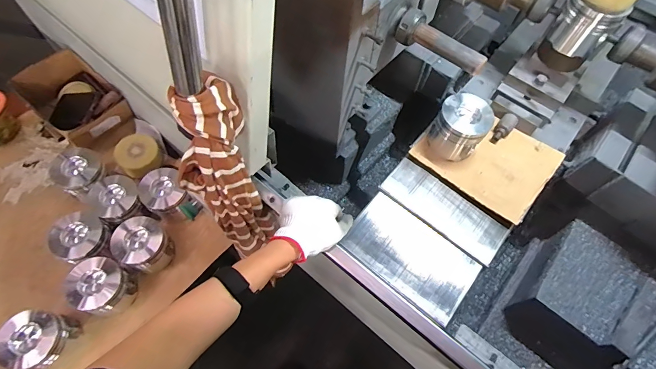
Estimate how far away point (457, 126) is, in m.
0.63
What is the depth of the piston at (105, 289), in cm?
66.5
